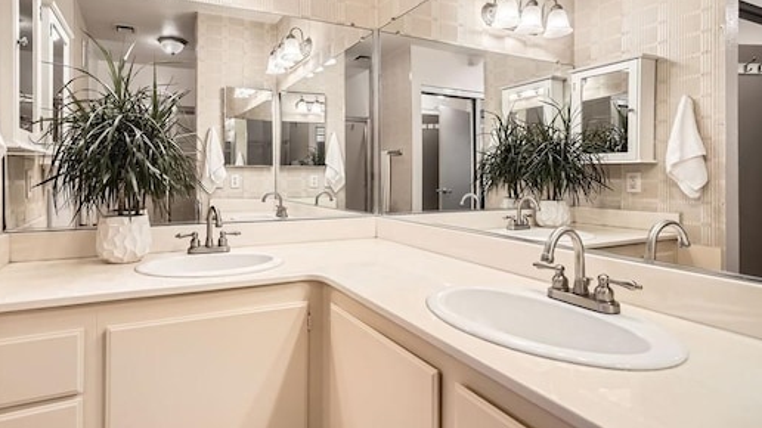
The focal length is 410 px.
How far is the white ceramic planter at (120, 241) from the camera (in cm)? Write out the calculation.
Edges: (96, 238), (151, 238)
Actual size ~ 19.8 cm
Apparent size = 151 - 96 = 55 px
Distance from the camera = focal length * actual size / apparent size = 410 * 19.8 / 55 = 147.6 cm
